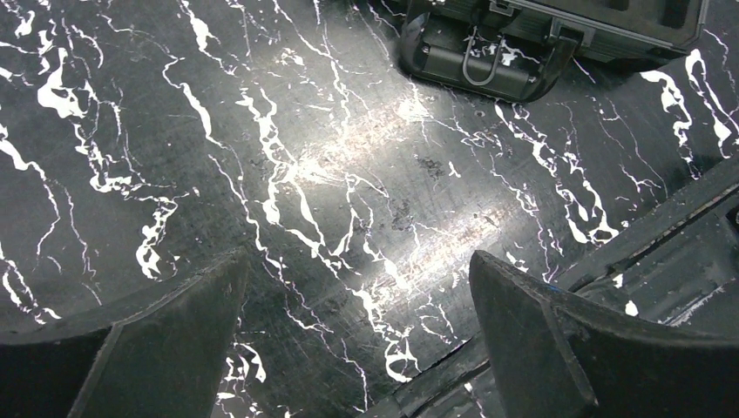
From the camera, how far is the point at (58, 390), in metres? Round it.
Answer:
0.06 m
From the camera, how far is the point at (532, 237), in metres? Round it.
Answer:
0.34 m
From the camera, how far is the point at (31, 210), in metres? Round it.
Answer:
0.30 m
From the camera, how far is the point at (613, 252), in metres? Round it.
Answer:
0.35 m
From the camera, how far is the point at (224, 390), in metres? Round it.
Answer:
0.31 m
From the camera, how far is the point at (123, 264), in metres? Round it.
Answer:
0.30 m
